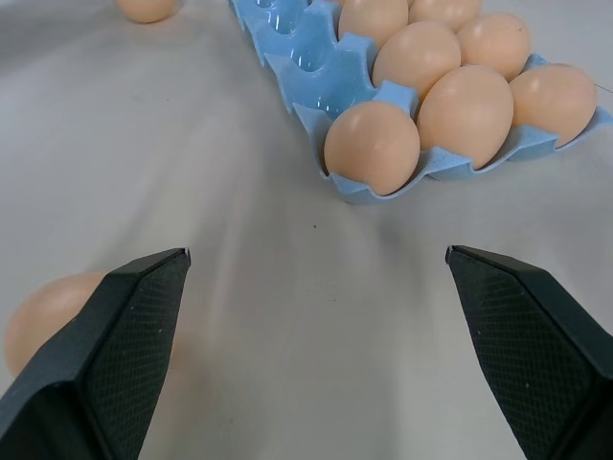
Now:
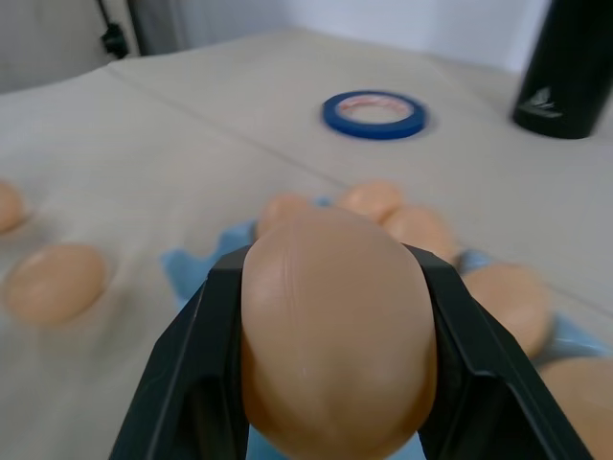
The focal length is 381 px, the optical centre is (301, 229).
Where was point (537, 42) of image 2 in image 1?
out of view
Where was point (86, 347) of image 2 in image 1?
[166, 50]
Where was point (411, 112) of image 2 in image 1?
out of view
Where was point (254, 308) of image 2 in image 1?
moved
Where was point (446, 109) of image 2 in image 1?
out of view
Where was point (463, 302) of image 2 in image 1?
on the gripper
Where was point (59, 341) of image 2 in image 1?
[148, 46]
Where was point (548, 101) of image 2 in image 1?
out of view
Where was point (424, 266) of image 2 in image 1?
on the gripper
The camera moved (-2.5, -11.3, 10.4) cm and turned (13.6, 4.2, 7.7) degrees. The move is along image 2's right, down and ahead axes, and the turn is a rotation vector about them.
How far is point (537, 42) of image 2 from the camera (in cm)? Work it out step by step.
Same point in image 1: out of view, so can't triangulate
Depth ≈ 37.0 cm
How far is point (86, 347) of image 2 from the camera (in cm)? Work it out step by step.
Same point in image 1: (166, 50)
Lens distortion: small
Without the rotation = (166, 50) rotated by (-13.6, -4.2, -7.7) degrees = (129, 167)
Shift in y = 167 − 347 = -180 px
Pixels from centre = 167 − 229 = -62 px
Depth = (focal length × move down − pixels from centre × move ahead) ÷ shift = (381 × (-11.3) − (-62) × 10.4) ÷ (-180) = (-4305.3 − (-644.8)) ÷ (-180) = -3660.5 ÷ (-180) = 20.3 cm
